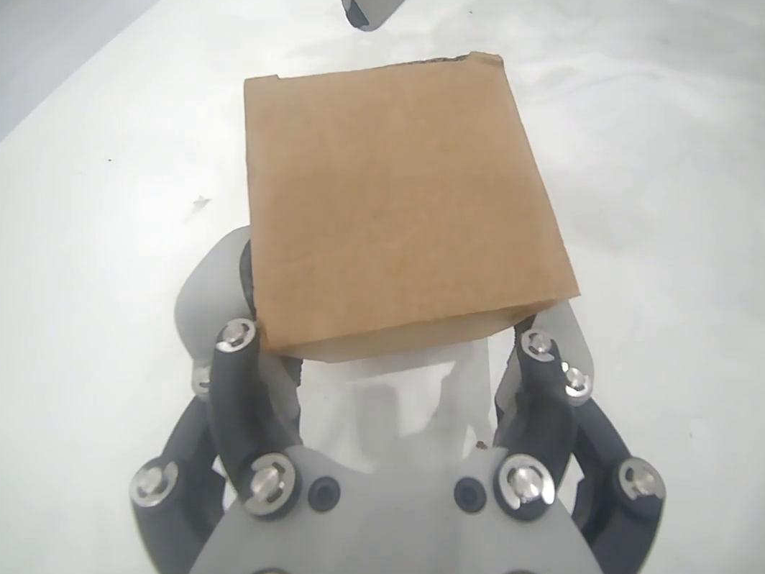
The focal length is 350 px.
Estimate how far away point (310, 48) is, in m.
0.26
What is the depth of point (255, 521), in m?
0.05
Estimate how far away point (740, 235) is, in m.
0.20
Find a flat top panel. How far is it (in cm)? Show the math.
Pixel: (393, 199)
Edge pixels: (251, 225), (545, 191)
Span in pixels = √((545 - 251)² + (225 - 191)²) = 296 px
Real span ≈ 7.8 cm
Depth = focal length · real span / span in pixels = 350 · 7.8 / 296 = 9.2 cm
